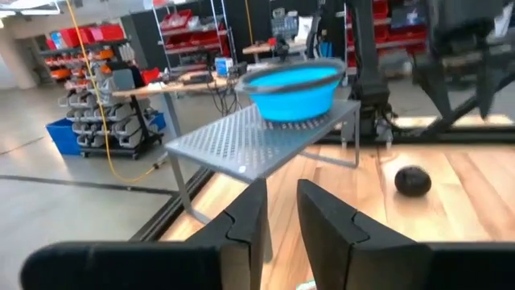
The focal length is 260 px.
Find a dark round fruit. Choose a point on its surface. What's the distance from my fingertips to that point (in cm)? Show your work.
Where the fingertips would meet: at (283, 192), depth ~ 11.0 cm
Dark round fruit: at (412, 177), depth ~ 46.5 cm
Forward = object depth - fingertip depth = 46.5 - 11.0 = 35.5 cm
Right of the fingertips ~ 26.4 cm
Down from the fingertips ~ 3.5 cm
Straight-line distance = sqrt(forward**2 + right**2 + down**2) = sqrt(35.5**2 + 26.4**2 + 3.5**2) = 44.4 cm
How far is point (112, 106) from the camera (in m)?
2.729
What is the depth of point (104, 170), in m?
2.755
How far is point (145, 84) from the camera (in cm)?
252.2
